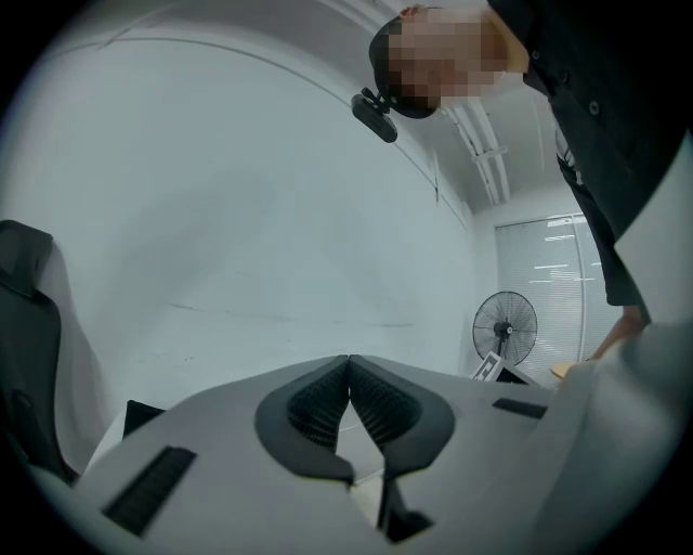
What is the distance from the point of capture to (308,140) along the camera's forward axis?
50.1 centimetres

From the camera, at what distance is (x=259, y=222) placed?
405 mm

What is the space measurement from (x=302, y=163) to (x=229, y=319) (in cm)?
53.5

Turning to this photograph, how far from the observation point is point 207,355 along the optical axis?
0.30m

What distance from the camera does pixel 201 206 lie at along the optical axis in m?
0.31

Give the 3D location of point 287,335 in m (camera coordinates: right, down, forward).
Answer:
(-0.172, 0.171, 0.434)

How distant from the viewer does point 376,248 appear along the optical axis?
67.7 centimetres

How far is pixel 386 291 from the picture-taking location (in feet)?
2.28

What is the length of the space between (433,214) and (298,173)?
3.304 feet

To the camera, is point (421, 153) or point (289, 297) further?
point (421, 153)

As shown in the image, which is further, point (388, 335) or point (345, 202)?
point (388, 335)

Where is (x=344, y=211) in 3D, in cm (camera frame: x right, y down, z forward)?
(-1.1, -23.7, 58.8)

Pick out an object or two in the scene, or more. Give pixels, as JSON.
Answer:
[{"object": "standing fan", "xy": [504, 326]}]

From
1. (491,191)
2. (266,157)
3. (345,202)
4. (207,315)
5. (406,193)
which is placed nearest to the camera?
(207,315)

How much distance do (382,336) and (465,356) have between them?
149.2 centimetres

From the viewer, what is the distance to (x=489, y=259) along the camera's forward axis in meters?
1.74

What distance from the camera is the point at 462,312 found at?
1371 millimetres

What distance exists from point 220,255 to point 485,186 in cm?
262.7
